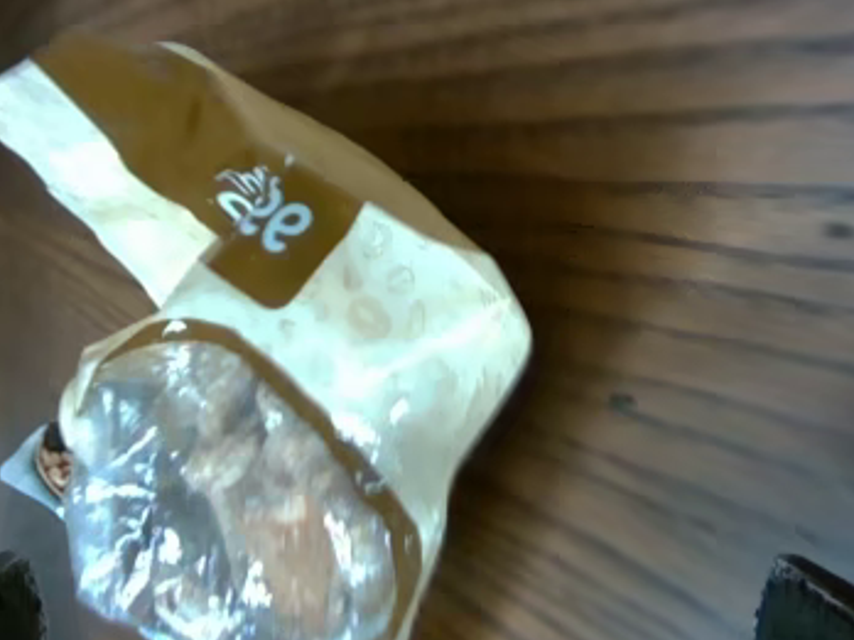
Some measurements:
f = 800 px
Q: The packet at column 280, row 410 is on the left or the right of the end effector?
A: left
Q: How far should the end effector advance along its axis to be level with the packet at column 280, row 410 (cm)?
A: 4.2
